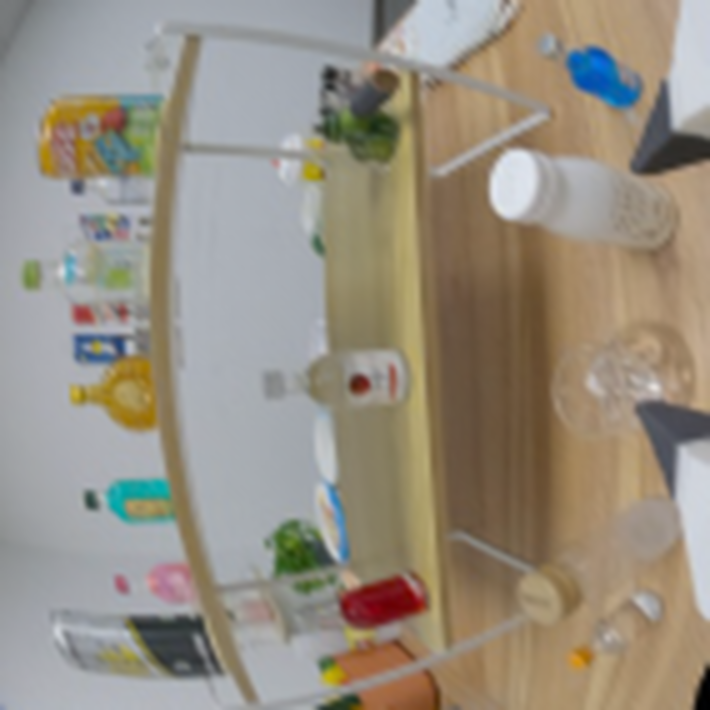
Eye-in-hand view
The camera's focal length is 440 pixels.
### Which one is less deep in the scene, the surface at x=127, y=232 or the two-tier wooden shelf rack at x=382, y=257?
The two-tier wooden shelf rack at x=382, y=257

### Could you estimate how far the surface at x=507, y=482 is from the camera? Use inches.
17.7 inches

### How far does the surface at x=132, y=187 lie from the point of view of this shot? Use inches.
12.5 inches

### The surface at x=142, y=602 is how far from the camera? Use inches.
55.9 inches

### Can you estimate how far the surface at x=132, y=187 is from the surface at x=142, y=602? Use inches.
70.0 inches

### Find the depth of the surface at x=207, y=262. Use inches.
78.1 inches

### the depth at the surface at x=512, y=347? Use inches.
16.9 inches

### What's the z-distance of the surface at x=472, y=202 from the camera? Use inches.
18.5 inches

